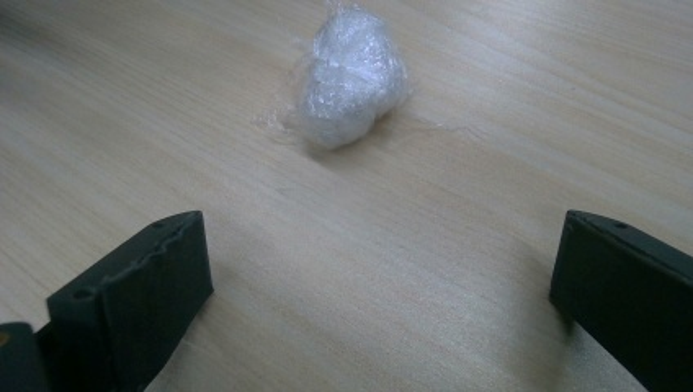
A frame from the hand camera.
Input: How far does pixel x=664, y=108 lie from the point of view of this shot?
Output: 13.0 centimetres
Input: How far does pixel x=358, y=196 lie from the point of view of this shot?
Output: 11.4 centimetres
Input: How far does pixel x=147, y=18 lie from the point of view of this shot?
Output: 15.2 centimetres
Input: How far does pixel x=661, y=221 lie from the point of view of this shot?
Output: 11.0 centimetres
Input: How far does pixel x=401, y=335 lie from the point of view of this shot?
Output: 9.5 centimetres
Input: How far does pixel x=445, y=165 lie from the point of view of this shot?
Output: 11.9 centimetres
